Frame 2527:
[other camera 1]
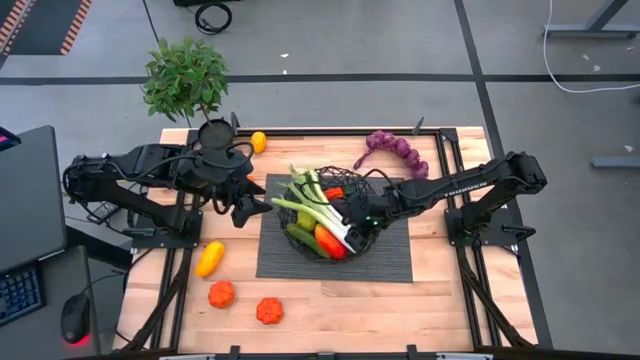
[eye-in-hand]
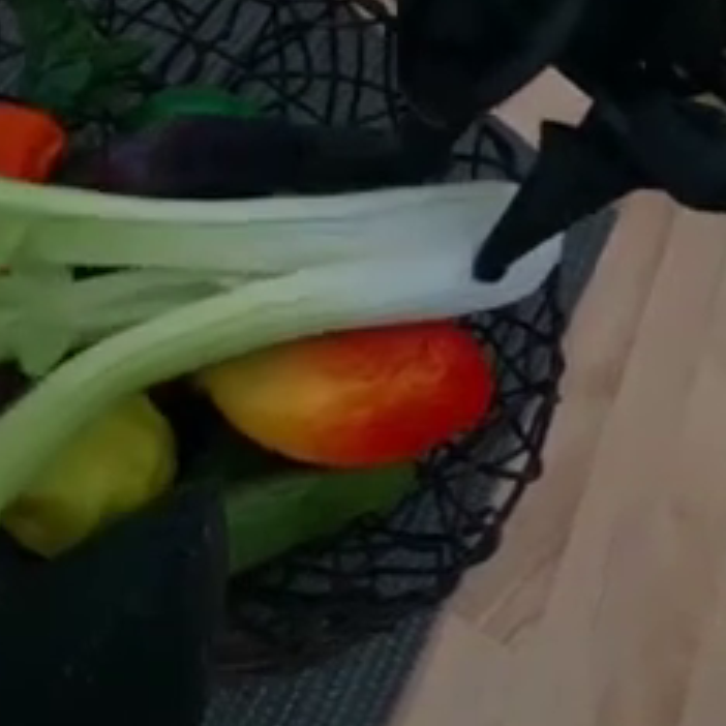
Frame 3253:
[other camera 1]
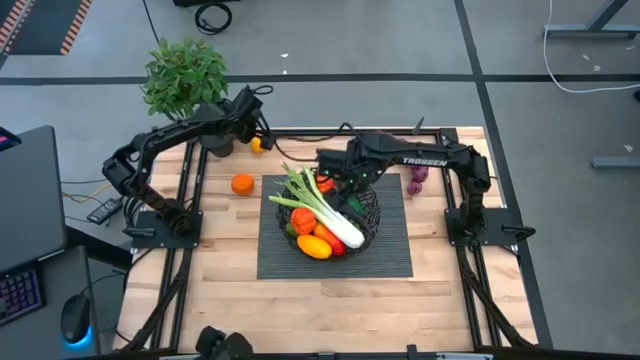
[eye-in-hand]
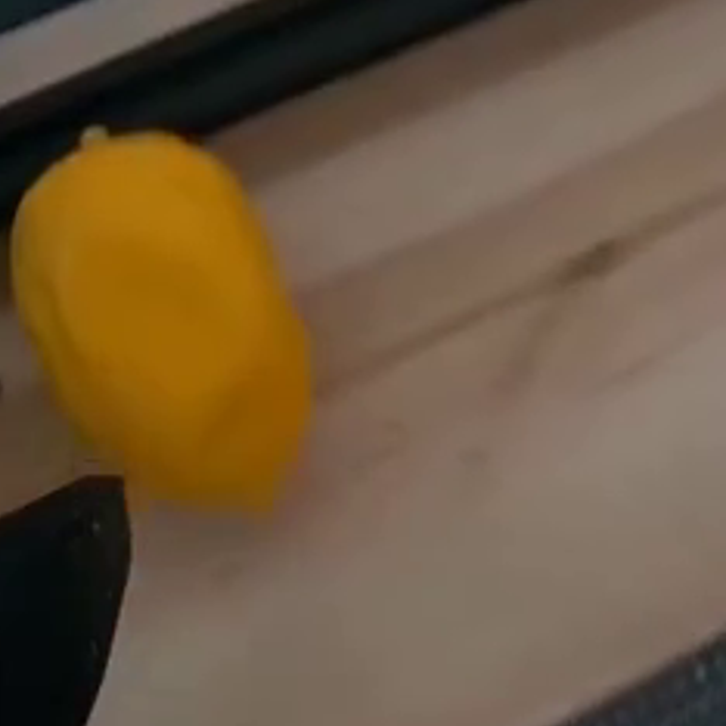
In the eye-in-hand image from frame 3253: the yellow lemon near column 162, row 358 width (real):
4.8 cm
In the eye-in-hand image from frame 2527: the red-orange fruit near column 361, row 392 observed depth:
37.0 cm
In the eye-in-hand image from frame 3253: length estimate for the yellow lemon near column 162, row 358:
7.9 cm
